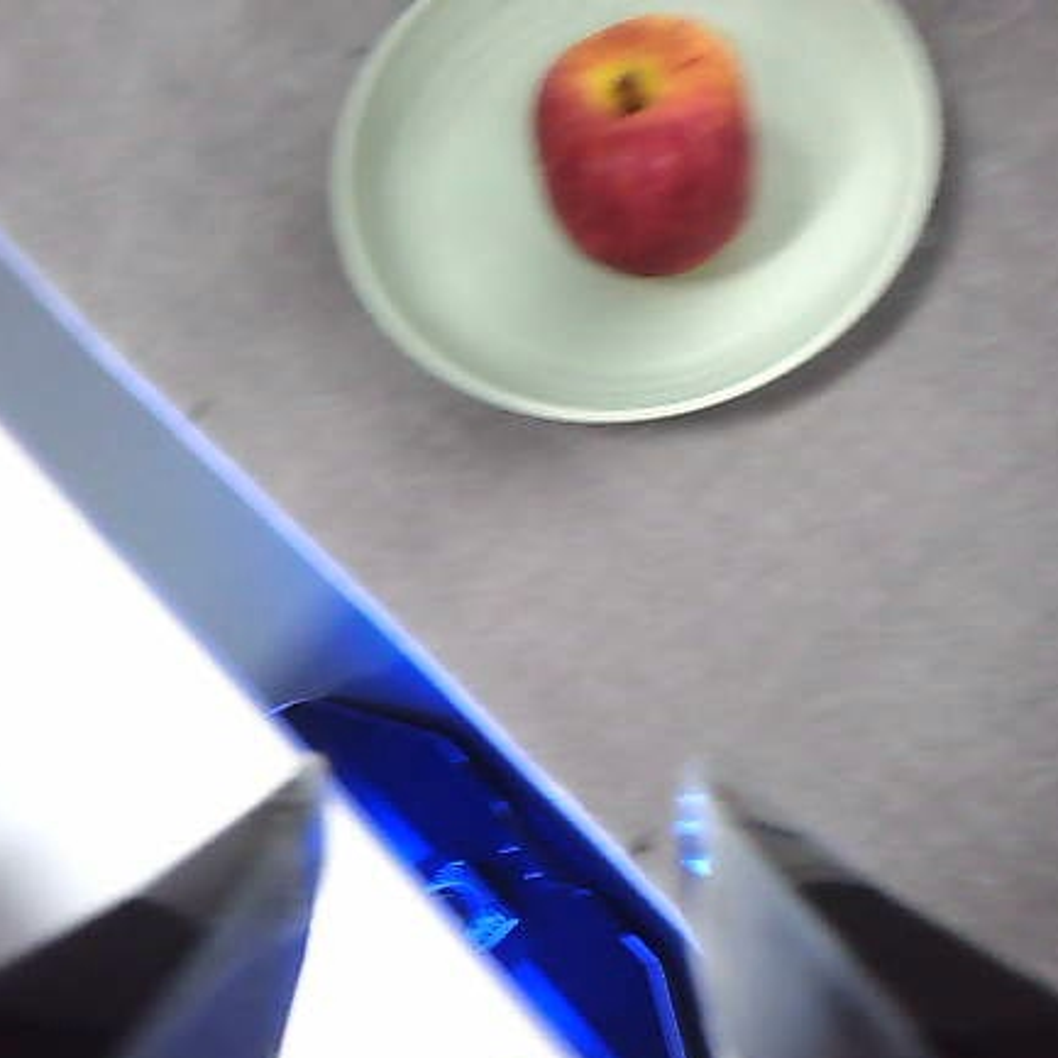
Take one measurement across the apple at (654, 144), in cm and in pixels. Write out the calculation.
Real size ≈ 6.2 cm
Opposite edges: (540, 165), (750, 128)
Apparent size = √((750 − 540)² + (165 − 128)²) = 213 px
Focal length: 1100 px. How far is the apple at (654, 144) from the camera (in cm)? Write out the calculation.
Distance = focal length × real size ÷ apparent size = 1100 × 6.2 ÷ 213 = 32.0 cm
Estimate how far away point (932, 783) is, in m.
0.321
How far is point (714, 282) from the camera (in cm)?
37.7
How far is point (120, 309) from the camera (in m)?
0.416
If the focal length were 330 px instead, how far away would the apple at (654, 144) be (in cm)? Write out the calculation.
Distance = focal length × real size ÷ apparent size = 330 × 6.2 ÷ 213 = 9.6 cm
